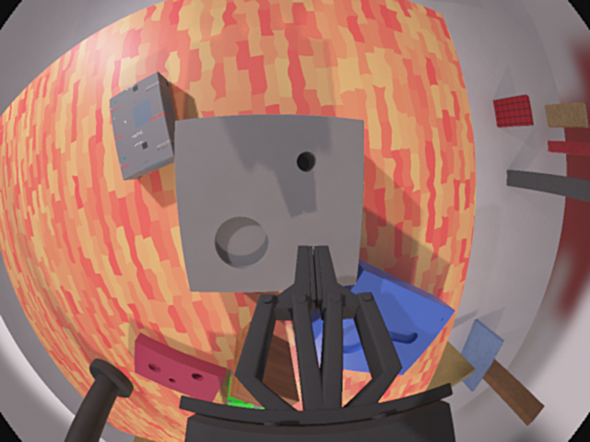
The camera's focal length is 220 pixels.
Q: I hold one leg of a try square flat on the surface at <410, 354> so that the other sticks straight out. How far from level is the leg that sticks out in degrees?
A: 90 deg
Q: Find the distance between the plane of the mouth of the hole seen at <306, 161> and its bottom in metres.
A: 0.026 m
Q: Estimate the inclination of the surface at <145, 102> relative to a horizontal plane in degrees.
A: 0 deg
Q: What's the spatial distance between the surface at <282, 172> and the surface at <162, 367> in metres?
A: 0.282 m
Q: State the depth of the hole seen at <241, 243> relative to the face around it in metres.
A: 0.005 m
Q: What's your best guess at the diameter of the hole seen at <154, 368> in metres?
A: 0.020 m
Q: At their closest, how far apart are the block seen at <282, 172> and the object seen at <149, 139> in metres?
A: 0.014 m
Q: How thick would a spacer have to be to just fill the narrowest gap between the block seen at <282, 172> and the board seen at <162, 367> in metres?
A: 0.142 m
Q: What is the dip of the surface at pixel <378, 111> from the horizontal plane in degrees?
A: 0 deg
